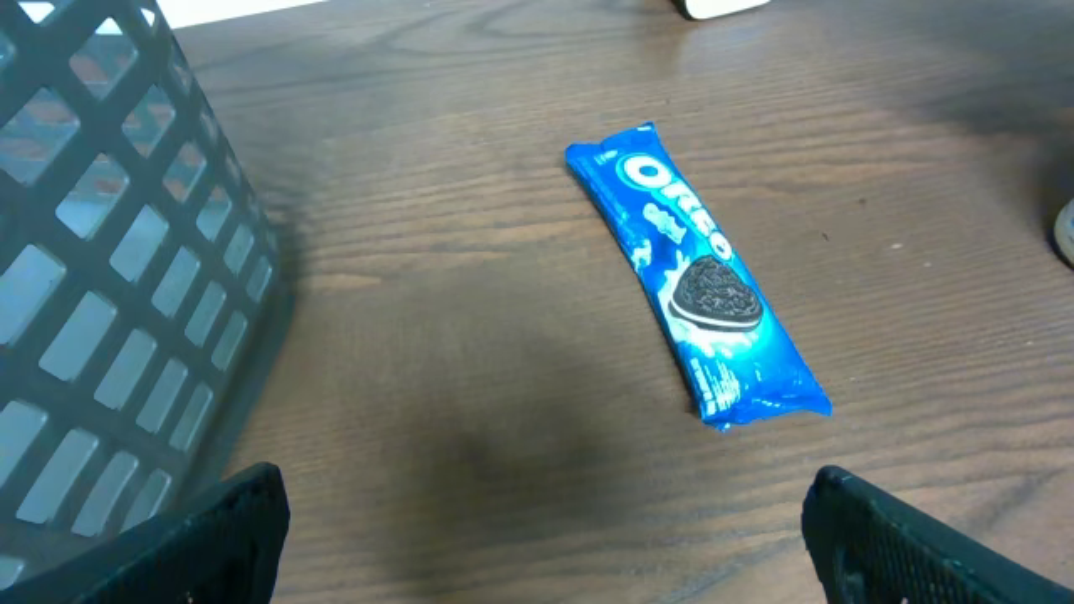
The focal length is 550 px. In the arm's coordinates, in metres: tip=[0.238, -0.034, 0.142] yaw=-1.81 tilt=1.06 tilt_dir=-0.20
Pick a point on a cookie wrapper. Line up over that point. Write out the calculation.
Cookie wrapper: pixel (750, 383)
Where the gripper would land: (563, 599)
Gap right in the picture ~ 0.085 m
Gap up in the picture ~ 0.081 m
Picture right, in the arm's axes = (cos(yaw), sin(yaw)) = (cos(-1.81), sin(-1.81)) = (-0.237, -0.972)
Picture up, in the arm's axes = (-sin(yaw), cos(yaw)) = (0.972, -0.237)
Move = gap right * picture right + gap up * picture up = 0.085 * (-0.237, -0.972) + 0.081 * (0.972, -0.237) = (0.059, -0.102) m
New position = tip + move = (0.238, -0.034) + (0.059, -0.102) = (0.297, -0.136) m
Distance to move = sqrt(0.059**2 + (-0.102)**2) = 0.118 m
Lined up before the move (within 0.02 m)? 0.118 >= 0.02, so no
